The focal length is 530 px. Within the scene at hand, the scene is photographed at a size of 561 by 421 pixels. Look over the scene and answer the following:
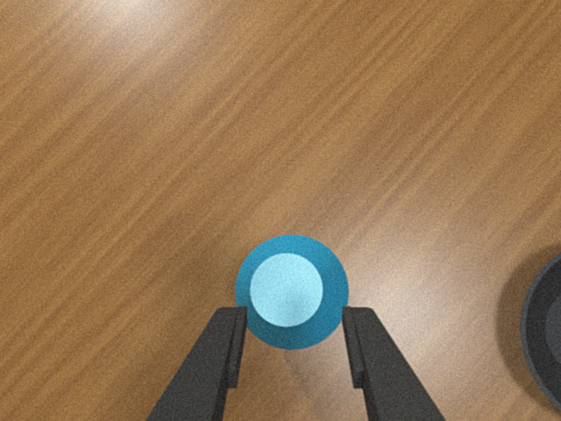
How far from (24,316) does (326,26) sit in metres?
0.289

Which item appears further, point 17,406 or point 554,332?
point 17,406

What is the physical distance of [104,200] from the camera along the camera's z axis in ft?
1.214

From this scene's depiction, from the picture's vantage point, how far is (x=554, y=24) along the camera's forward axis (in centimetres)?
36.6

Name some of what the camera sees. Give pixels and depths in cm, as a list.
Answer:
- bottle (292, 291): 22.1 cm

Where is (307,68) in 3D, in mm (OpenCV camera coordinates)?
(19, -99, 375)

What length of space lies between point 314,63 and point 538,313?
0.219 m

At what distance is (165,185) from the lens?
0.369 m

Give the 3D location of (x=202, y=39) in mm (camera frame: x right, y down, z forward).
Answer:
(-56, -123, 384)

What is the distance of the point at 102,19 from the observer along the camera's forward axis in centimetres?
39.3

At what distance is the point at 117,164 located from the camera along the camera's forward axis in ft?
1.226

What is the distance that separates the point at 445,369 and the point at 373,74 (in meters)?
0.201

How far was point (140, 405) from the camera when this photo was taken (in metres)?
0.345

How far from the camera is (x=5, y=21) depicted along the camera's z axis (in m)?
0.399

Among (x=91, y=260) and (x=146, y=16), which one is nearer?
(x=91, y=260)

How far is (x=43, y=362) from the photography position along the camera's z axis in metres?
0.355

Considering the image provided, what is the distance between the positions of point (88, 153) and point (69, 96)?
0.152 feet

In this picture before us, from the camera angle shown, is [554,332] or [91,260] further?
[91,260]
